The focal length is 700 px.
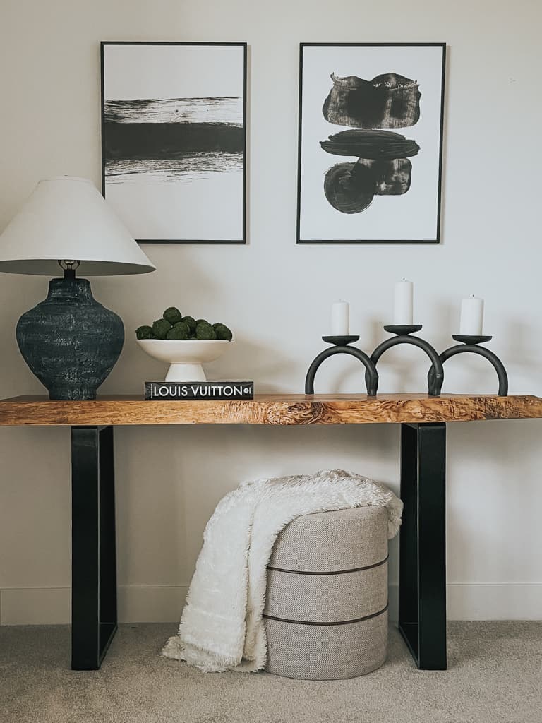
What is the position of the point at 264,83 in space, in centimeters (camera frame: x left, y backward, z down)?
(2, -228, -91)

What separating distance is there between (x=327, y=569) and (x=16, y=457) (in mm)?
1112

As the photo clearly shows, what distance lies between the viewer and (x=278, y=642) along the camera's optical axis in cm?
193

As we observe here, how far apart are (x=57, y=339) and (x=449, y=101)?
58.1 inches

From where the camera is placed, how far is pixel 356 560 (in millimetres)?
1933

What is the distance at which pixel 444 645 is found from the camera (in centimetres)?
196

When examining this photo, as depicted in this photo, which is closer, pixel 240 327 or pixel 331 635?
pixel 331 635

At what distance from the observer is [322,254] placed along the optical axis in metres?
2.32

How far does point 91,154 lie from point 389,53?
3.37ft

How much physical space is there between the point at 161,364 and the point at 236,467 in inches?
16.8

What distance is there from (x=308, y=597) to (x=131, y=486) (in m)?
0.75

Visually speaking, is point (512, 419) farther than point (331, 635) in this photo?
Yes

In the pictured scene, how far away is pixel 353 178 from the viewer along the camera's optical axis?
7.52 ft

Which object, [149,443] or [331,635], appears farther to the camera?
[149,443]

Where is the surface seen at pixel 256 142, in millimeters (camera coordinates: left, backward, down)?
(48, -2297, -723)

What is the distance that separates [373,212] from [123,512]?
1.30 metres

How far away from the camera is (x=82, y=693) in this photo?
1828 mm

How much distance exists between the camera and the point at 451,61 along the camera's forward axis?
229cm

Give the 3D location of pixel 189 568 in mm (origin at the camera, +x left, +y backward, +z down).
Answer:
(274, -2342, 697)

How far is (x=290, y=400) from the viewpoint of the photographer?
1959 millimetres

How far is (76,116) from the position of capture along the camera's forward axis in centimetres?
227
